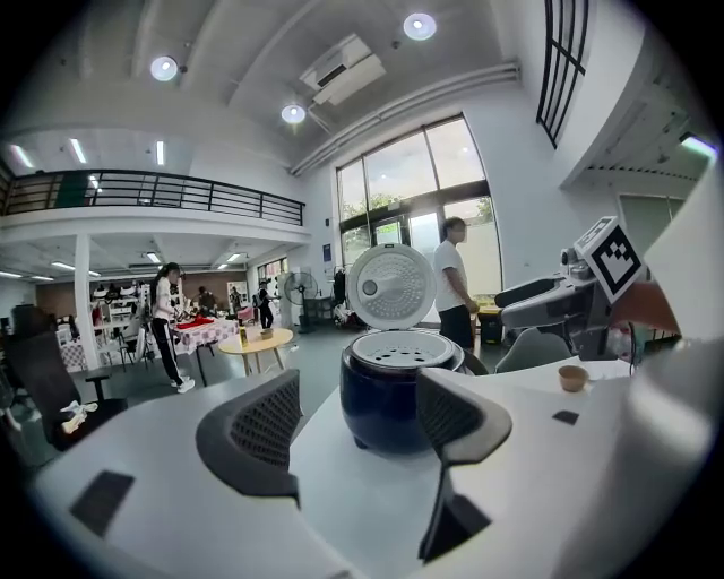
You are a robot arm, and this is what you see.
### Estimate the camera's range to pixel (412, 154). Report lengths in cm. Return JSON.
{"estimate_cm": 335.1}

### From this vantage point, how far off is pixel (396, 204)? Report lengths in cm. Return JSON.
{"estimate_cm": 364.5}

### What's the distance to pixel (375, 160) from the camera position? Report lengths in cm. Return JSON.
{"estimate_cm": 394.7}

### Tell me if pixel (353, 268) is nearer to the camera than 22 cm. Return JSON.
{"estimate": false}

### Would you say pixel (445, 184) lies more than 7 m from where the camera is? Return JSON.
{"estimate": false}

